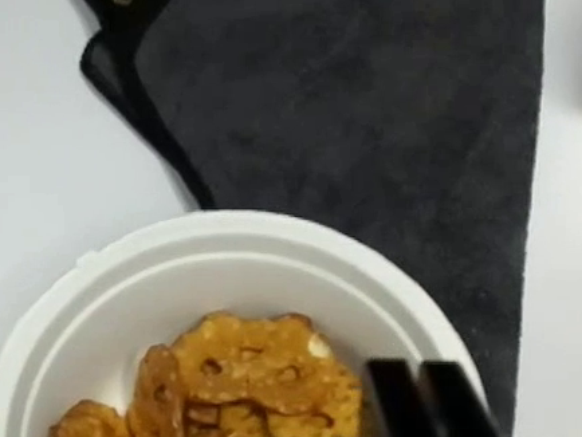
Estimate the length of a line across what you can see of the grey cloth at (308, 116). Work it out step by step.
Actual size ~ 17.3 cm
Edges: (116, 107), (537, 128)
Size in the image = sqrt((537 - 116)**2 + (128 - 107)**2) = 422 px
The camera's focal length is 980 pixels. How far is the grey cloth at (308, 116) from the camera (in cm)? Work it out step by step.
Distance = focal length * actual size / size in the image = 980 * 17.3 / 422 = 40.2 cm
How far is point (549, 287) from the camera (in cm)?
38.6
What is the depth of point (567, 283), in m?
0.39
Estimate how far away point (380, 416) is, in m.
0.15
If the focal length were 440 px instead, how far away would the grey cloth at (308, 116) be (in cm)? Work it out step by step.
Distance = focal length * actual size / size in the image = 440 * 17.3 / 422 = 18.0 cm
